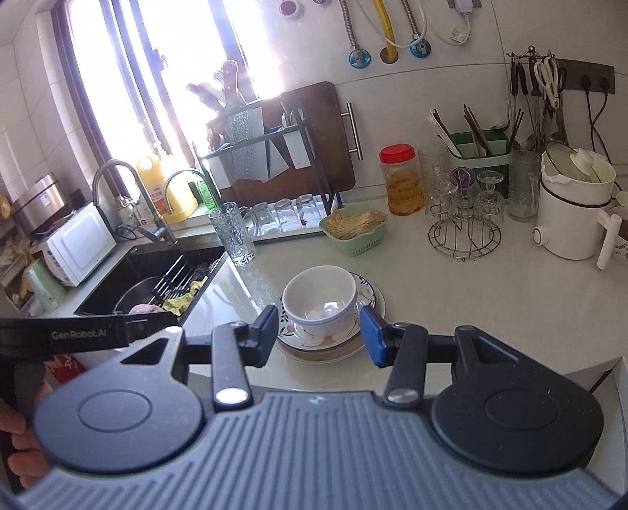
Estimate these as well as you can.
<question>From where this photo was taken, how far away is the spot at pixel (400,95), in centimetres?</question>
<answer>65.4 cm.</answer>
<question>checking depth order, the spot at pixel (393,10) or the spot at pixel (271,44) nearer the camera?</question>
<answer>The spot at pixel (393,10).</answer>
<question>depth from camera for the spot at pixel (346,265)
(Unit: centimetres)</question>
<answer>63.4 cm.</answer>
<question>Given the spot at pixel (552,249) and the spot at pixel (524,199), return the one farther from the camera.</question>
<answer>The spot at pixel (524,199).</answer>
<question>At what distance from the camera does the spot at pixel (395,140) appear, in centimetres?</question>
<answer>72.6 cm.</answer>
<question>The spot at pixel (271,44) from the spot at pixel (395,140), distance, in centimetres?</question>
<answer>42.6 cm.</answer>
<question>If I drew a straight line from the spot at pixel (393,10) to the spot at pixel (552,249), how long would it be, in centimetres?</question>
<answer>64.5 cm.</answer>
